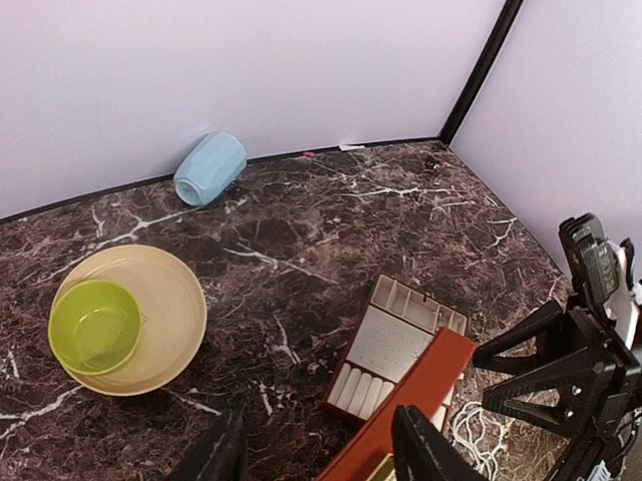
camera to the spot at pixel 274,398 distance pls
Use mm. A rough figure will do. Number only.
362
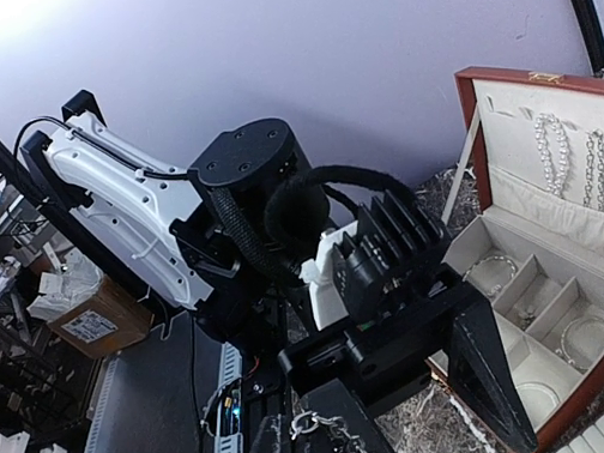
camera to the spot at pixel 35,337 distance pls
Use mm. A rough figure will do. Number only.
3048
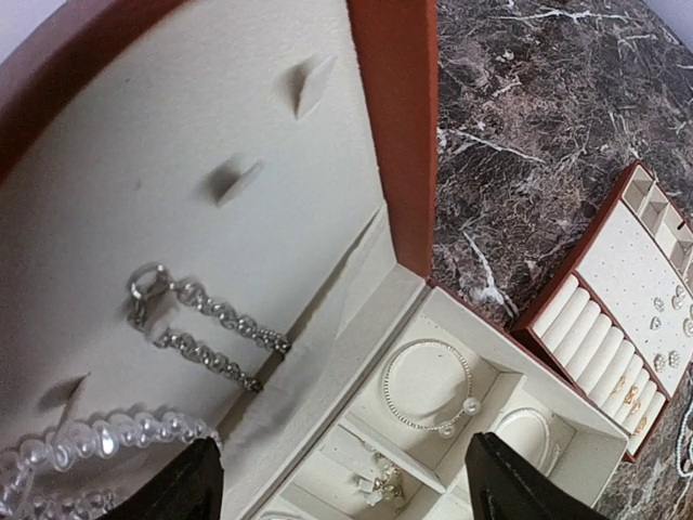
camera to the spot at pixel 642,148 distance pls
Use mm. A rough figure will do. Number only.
286
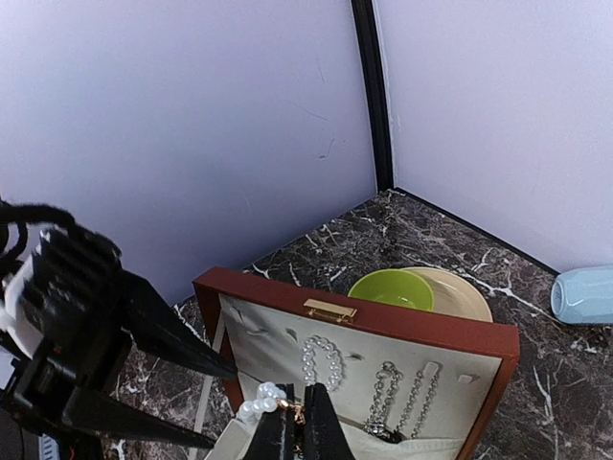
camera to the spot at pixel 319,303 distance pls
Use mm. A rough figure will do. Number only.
200
